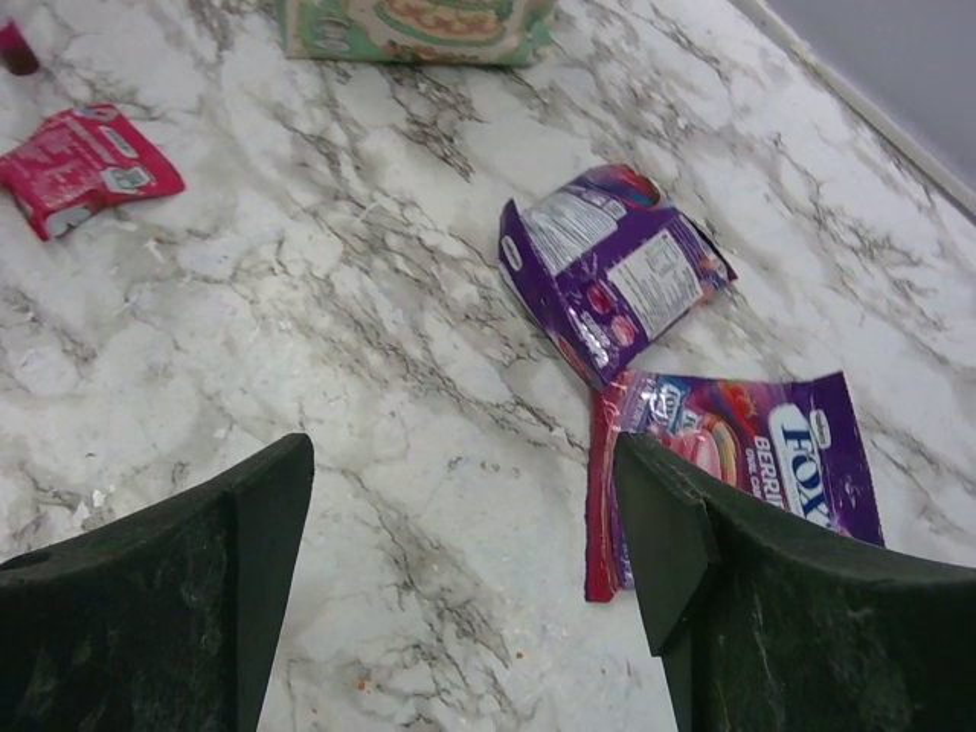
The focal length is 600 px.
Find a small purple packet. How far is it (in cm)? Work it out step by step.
Position in the image: (604, 263)
Edges: (551, 194), (664, 330)
Apparent span = √((664 − 551)² + (330 − 194)²) = 177 px
True span ≈ 11.2 cm
Depth = focal length × true span ÷ apparent span = 600 × 11.2 ÷ 177 = 38.0 cm
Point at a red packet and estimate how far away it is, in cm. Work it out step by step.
Position in the image: (86, 160)
Edges: (11, 192), (147, 142)
Apparent span = √((147 − 11)² + (192 − 142)²) = 145 px
True span ≈ 8.4 cm
Depth = focal length × true span ÷ apparent span = 600 × 8.4 ÷ 145 = 34.8 cm
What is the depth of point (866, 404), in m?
0.401
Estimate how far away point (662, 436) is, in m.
0.342
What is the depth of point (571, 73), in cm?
47.7
